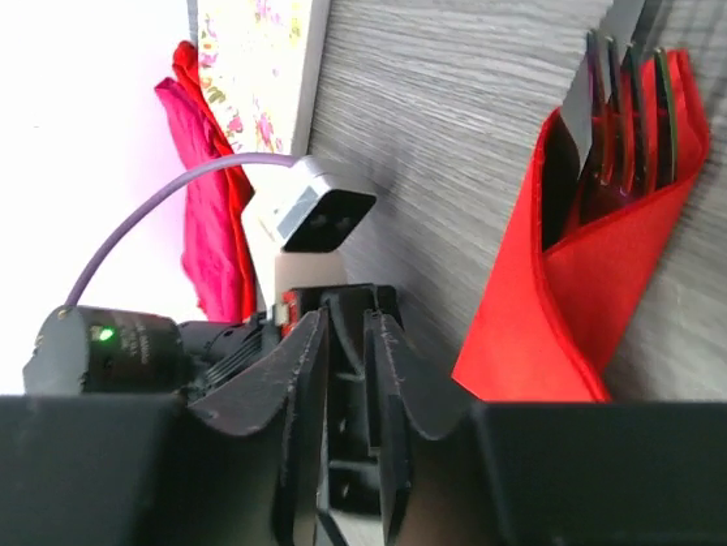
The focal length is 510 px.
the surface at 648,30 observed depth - 13.3 centimeters
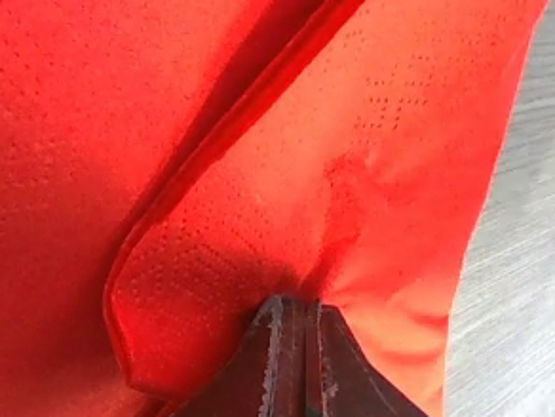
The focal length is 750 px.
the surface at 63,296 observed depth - 10.9 centimeters
